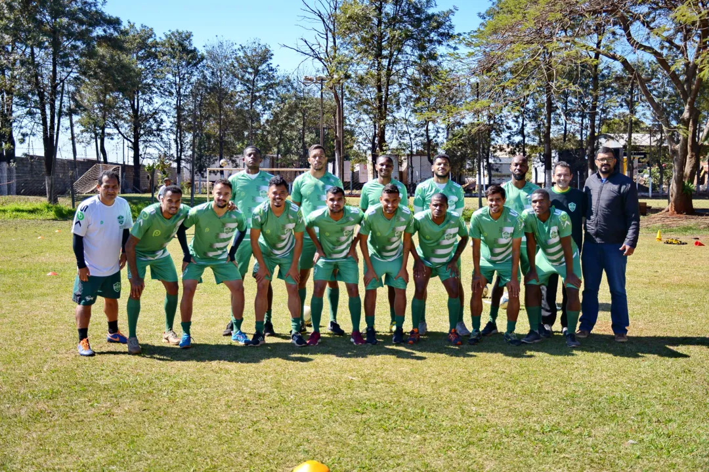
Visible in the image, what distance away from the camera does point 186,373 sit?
5766mm

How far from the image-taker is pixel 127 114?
172ft

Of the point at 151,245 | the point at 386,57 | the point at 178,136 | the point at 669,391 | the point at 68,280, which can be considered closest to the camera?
the point at 669,391

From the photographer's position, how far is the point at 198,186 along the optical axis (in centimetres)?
5716

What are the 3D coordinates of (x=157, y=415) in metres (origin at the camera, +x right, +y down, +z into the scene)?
(-1.53, 1.40, 4.71)

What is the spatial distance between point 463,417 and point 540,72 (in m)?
14.1

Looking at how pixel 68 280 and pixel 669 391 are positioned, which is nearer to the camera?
pixel 669 391

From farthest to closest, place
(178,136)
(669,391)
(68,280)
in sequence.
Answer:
(178,136)
(68,280)
(669,391)

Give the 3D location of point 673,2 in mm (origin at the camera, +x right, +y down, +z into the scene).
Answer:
(9012, -6585, 17094)

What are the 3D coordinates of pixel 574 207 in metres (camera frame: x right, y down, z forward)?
(2.76, -0.36, 7.58)

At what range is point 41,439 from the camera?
4.26 metres

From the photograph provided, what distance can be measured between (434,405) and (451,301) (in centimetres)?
235

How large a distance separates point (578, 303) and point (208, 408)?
4478mm

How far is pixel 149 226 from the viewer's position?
6742 mm

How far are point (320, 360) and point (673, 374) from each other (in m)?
3.40

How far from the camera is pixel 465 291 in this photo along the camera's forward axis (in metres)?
10.7

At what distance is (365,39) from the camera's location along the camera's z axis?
30.9m

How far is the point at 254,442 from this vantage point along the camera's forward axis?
4.23 m

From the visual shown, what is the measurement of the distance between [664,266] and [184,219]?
10710mm

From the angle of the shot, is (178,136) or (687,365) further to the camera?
(178,136)

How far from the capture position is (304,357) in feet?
20.9

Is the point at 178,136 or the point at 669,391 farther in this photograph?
the point at 178,136

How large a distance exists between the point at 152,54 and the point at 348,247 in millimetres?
50682
